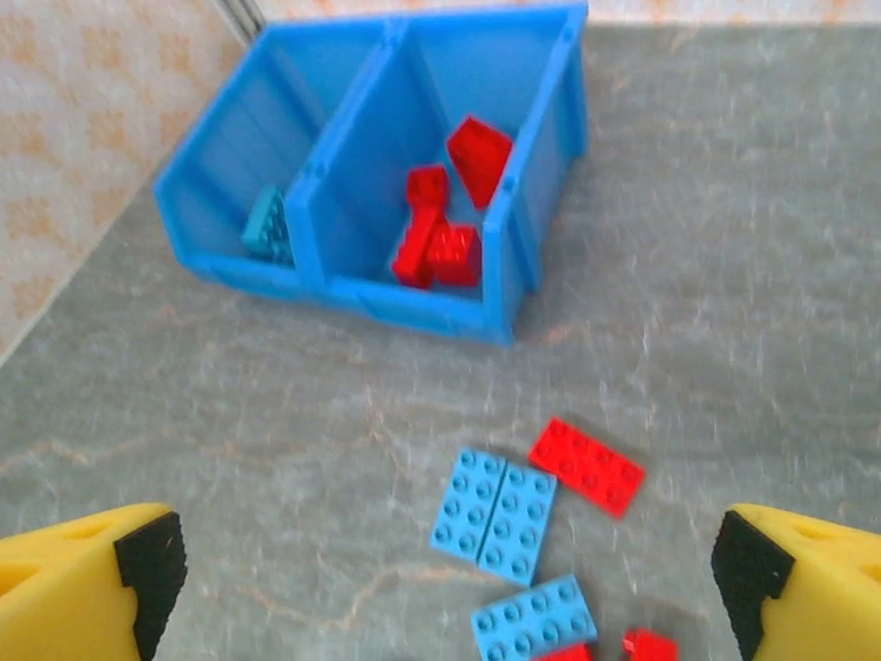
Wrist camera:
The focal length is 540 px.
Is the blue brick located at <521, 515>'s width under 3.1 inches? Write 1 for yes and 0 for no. 1
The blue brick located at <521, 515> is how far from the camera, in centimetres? 31.9 centimetres.
